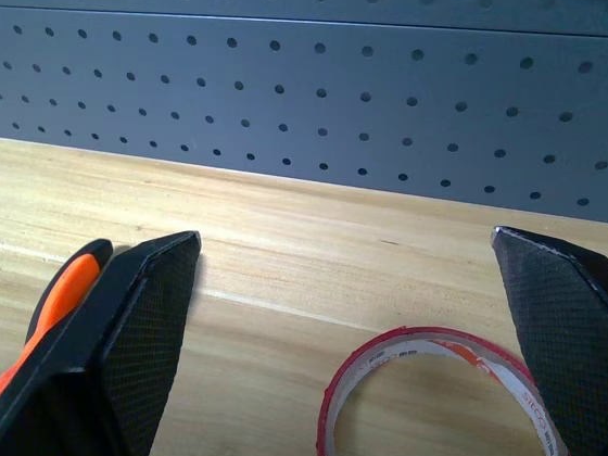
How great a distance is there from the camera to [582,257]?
0.245ft

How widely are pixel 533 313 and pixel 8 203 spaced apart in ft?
1.064

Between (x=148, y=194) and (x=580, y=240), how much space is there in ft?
0.854

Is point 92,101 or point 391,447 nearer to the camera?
point 391,447

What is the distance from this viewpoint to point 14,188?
11.91 inches

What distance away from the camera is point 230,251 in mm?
241

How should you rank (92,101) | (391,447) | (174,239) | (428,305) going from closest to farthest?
(174,239) → (391,447) → (428,305) → (92,101)

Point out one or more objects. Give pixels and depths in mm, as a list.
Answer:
- tape (442,400): 171 mm

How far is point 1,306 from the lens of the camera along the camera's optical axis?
22.9 cm

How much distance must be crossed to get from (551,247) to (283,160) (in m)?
0.215

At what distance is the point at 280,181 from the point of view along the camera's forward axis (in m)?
0.285

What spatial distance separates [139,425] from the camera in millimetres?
68

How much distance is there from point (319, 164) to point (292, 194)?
0.027 meters

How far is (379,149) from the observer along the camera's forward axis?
25.6 cm

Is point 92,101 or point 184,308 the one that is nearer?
point 184,308

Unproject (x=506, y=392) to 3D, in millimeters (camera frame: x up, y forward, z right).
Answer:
(-66, 170, 81)

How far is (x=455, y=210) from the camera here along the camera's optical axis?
0.253m

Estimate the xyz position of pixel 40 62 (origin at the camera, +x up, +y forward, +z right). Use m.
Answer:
(0.110, 0.280, -0.174)
